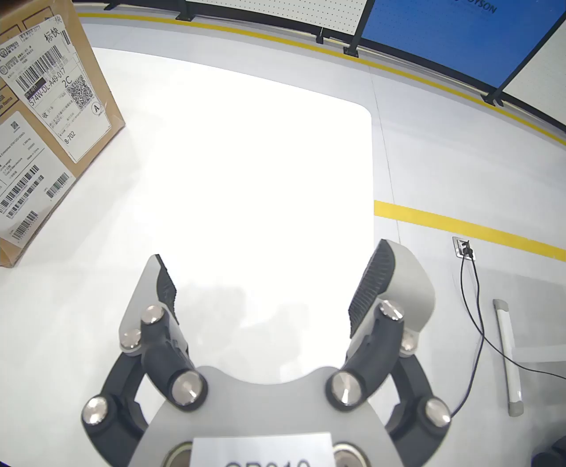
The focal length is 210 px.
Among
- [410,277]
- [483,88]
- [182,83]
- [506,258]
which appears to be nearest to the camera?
[410,277]

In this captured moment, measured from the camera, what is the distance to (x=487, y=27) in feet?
5.024

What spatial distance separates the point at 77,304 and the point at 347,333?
10.22 inches

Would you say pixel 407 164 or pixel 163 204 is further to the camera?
pixel 407 164

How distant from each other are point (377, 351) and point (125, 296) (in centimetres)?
22.5

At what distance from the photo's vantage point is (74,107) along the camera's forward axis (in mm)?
214

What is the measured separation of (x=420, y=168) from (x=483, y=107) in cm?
128.8

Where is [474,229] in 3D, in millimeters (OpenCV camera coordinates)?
(1079, -2, 1146)

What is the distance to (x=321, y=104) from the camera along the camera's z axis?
0.379 metres

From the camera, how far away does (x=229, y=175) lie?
0.918 ft

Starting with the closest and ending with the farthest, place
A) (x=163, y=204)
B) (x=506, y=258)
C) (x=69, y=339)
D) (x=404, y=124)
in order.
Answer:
1. (x=69, y=339)
2. (x=163, y=204)
3. (x=506, y=258)
4. (x=404, y=124)

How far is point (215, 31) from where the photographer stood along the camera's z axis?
1690mm

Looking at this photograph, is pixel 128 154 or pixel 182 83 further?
pixel 182 83

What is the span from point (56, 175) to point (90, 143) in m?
0.057

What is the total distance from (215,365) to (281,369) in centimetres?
5.8

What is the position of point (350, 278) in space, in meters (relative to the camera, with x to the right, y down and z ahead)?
(0.077, 0.055, 0.238)

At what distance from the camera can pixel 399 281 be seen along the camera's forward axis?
0.078 meters

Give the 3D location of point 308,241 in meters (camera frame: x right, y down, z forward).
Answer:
(0.033, 0.015, 0.252)

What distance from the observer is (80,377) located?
16.6 cm

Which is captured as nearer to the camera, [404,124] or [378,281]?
[378,281]

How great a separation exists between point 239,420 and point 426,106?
2.181 meters

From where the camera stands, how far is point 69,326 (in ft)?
0.593

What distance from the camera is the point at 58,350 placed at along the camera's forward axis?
171 millimetres
